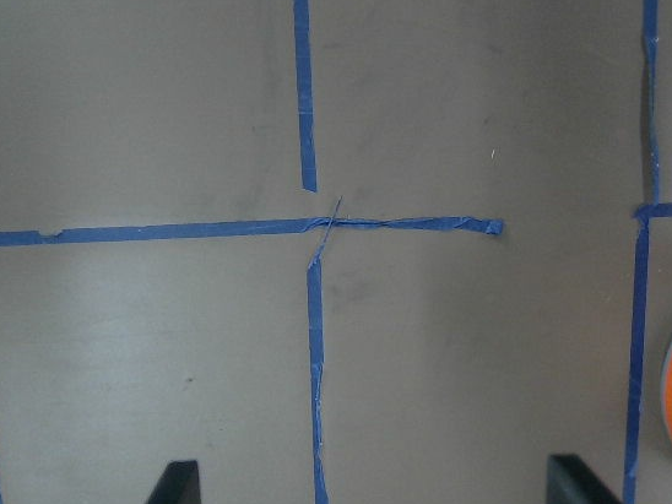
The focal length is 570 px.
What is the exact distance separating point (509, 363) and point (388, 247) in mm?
125

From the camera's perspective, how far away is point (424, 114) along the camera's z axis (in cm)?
39.2

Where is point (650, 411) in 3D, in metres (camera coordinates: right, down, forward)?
(0.235, 0.119, 0.426)

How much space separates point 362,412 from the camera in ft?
1.365

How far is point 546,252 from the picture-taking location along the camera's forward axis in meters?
0.407

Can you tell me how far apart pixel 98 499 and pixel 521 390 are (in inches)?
12.74

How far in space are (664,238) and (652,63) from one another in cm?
12.2

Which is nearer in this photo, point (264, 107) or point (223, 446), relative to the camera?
point (264, 107)

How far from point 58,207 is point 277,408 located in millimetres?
209

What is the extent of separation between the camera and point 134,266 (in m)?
0.395

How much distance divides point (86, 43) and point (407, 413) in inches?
13.36

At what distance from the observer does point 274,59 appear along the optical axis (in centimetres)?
38.3

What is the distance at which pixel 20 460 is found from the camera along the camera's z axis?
1.341ft

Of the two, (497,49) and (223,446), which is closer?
(497,49)

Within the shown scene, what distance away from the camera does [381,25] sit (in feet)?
1.257

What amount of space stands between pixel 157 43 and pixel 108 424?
27.0 centimetres

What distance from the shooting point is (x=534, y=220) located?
0.404 m

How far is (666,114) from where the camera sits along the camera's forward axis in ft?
1.309

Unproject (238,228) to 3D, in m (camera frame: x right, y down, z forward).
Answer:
(-0.068, -0.016, 0.395)

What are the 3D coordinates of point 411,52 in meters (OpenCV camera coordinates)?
(0.051, -0.134, 0.386)
